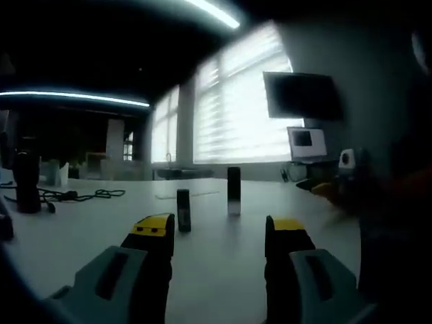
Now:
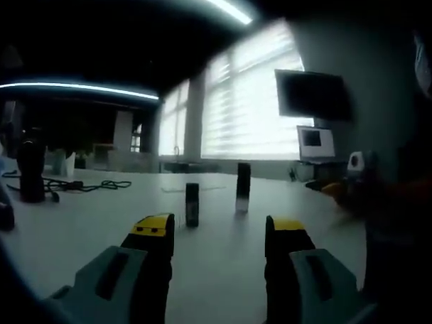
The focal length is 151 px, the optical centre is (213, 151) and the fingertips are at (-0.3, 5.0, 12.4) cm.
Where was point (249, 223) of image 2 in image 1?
[242, 226]
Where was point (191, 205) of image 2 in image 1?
[183, 211]
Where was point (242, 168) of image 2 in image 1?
[232, 171]
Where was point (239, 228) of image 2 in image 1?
[232, 231]
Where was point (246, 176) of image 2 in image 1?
[237, 180]
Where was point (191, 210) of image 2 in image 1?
[183, 216]
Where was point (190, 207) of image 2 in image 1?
[182, 213]
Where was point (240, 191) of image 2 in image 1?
[232, 195]
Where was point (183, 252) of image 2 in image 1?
[178, 256]
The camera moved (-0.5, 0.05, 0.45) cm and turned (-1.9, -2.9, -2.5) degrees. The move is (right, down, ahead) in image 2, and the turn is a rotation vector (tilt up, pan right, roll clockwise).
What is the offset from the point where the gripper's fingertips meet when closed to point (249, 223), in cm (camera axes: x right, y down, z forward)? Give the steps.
Match in image 1: (242, 226)
Lens distortion: small
Without the rotation = (242, 226) rotated by (1.9, 2.9, 2.5) degrees = (246, 222)
Disparity in x = 246 − 249 = -3 px, too small to triangulate
Depth by eye ≈ 27.3 cm
Right of the camera ≈ 7.4 cm
Down from the camera ≈ 14.4 cm
From the fingertips = (right, down, depth) − fingertips = (7.4, 14.4, 27.3) − (-0.3, 5.0, 12.4) = (7.7, 9.4, 14.9) cm
If I closed now, would that point be between the fingertips? no
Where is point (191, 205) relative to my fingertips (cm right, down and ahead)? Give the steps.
Match in image 1: (183, 211)
Lens distortion: small
Without the rotation = (183, 211) rotated by (1.9, 2.9, 2.5) degrees = (189, 204)
Disparity in x = 189 − 191 = -2 px, too small to triangulate
Depth by eye ≈ 25.5 cm
Right of the camera ≈ -3.8 cm
Down from the camera ≈ 9.6 cm
From the fingertips = (right, down, depth) − fingertips = (-3.8, 9.6, 25.5) − (-0.3, 5.0, 12.4) = (-3.5, 4.6, 13.1) cm
If I closed now, would that point be between the fingertips? no
